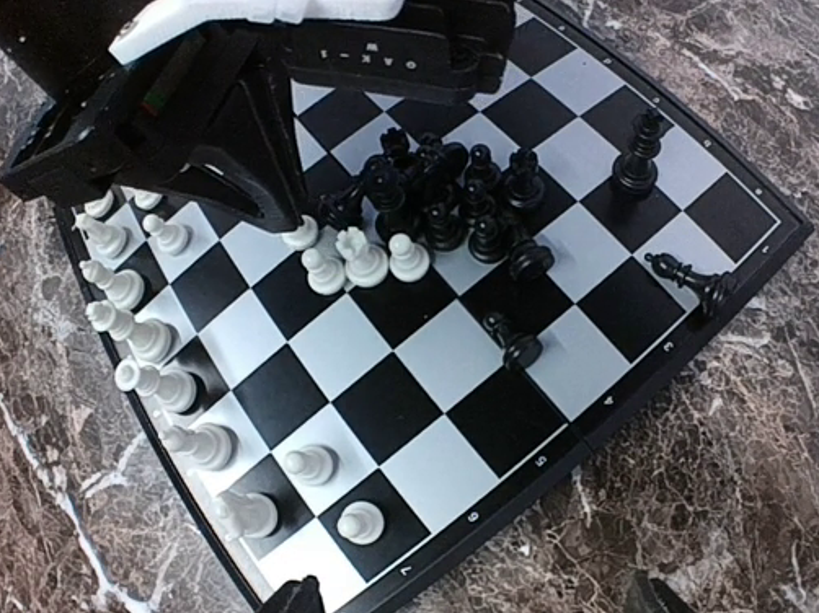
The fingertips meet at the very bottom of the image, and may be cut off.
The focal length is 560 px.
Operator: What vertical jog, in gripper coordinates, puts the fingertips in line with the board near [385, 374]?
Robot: 2.0 cm down
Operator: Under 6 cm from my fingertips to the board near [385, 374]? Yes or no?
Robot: No
